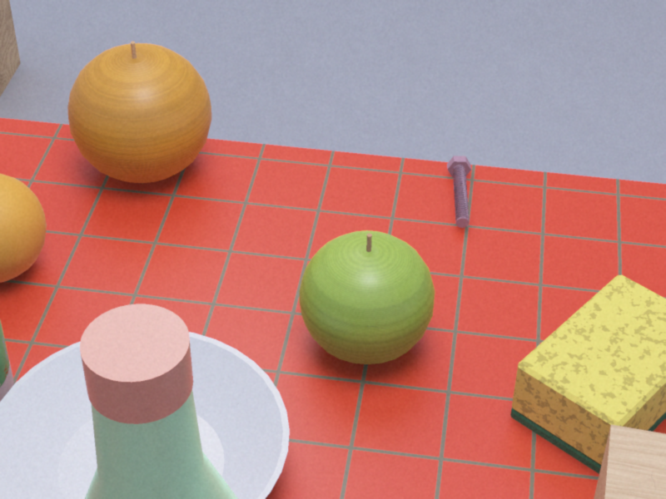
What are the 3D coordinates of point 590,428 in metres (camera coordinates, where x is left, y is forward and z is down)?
(-0.120, 0.600, 0.084)

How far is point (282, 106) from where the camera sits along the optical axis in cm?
239.5

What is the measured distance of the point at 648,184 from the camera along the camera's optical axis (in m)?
0.781

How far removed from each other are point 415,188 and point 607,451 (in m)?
0.258

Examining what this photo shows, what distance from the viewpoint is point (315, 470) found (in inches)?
24.17

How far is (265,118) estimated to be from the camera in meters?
2.367

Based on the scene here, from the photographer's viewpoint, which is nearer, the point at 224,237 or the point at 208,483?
the point at 208,483

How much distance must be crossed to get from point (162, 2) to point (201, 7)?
3.22 inches

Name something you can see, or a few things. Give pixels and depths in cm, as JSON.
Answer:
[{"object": "bolt", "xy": [459, 188], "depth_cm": 76.1}]

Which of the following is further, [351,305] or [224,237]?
[224,237]

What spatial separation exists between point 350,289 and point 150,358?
0.282 metres

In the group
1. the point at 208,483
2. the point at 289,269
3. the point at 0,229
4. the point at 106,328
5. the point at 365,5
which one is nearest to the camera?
the point at 106,328

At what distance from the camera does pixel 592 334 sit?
24.78 inches

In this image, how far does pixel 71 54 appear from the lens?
252.0 centimetres

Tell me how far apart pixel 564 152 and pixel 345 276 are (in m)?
1.729

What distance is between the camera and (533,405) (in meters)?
0.622

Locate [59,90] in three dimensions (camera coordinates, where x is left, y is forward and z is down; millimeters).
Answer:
(515, 2428, -300)

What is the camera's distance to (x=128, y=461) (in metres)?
0.366
